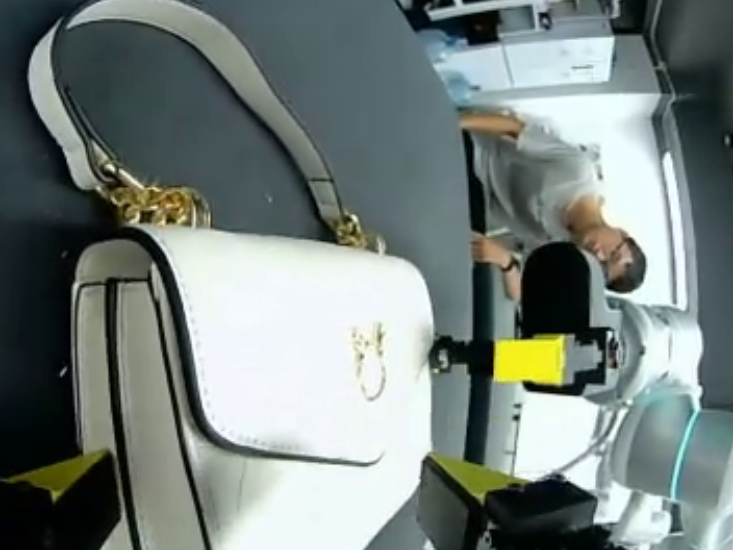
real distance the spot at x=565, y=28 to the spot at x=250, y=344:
14.1 feet
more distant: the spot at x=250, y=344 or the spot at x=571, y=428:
The spot at x=571, y=428
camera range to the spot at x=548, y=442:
13.5 feet
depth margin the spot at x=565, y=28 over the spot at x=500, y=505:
10.4 feet
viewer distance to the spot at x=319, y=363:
0.5 feet
